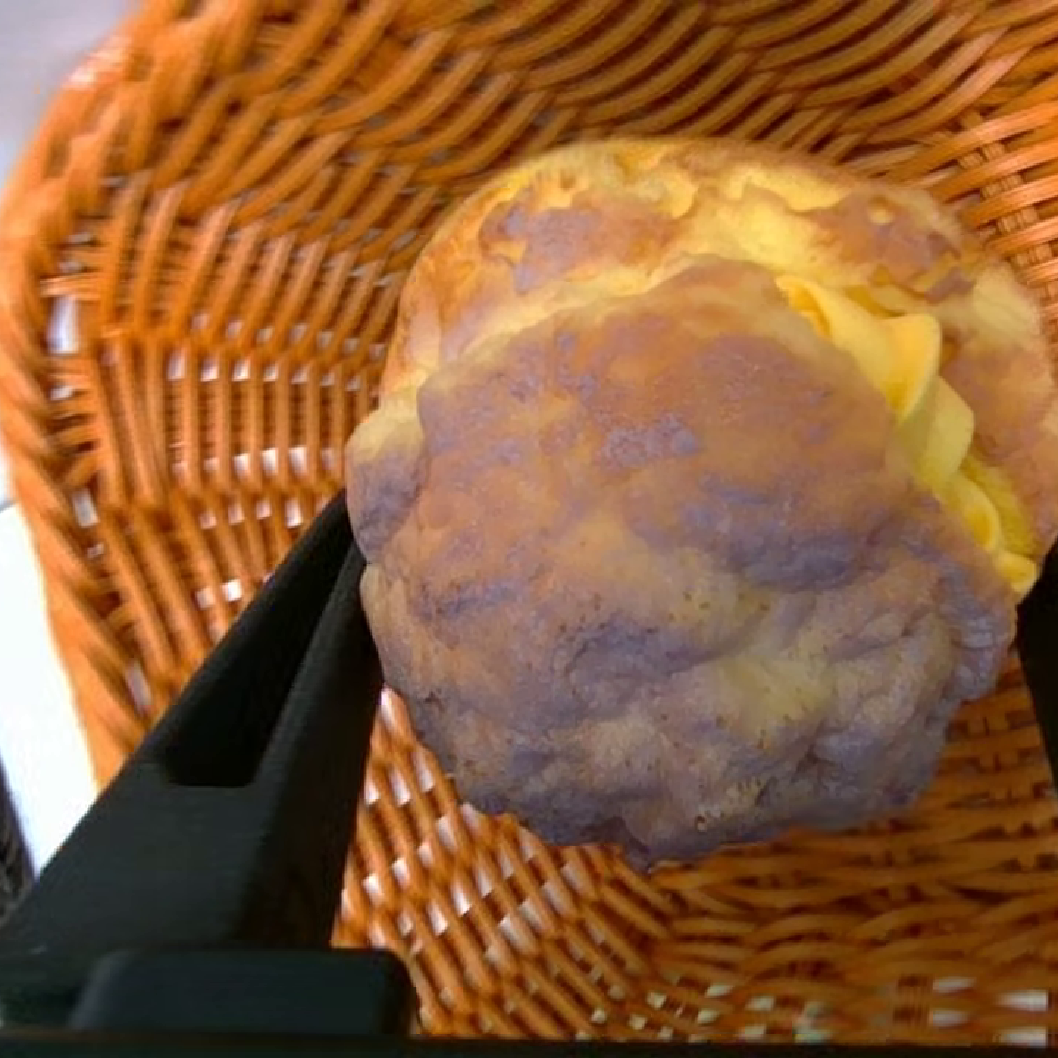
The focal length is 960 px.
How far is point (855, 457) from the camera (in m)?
0.073
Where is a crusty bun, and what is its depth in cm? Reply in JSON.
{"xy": [717, 443], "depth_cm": 7.1}
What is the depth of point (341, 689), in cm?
9.0
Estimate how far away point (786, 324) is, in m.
0.074
